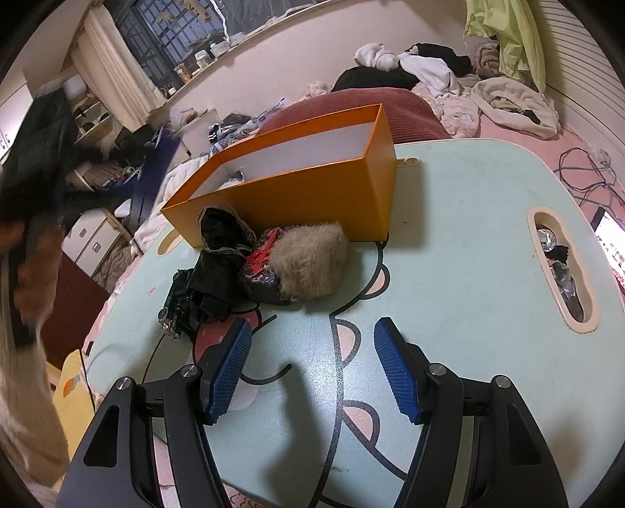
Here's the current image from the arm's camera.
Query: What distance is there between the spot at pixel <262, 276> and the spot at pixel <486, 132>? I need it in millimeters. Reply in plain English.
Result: Around 686 mm, point to point.
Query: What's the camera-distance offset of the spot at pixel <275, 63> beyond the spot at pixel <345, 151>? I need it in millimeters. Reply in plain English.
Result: Depth difference is 793 mm.
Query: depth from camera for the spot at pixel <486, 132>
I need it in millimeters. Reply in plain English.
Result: It's roughly 445 mm from the lens.
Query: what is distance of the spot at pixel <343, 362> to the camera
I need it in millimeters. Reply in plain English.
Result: It's about 122 mm away.
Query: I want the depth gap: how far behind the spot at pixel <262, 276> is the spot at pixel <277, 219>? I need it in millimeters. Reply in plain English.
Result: Looks like 31 mm.
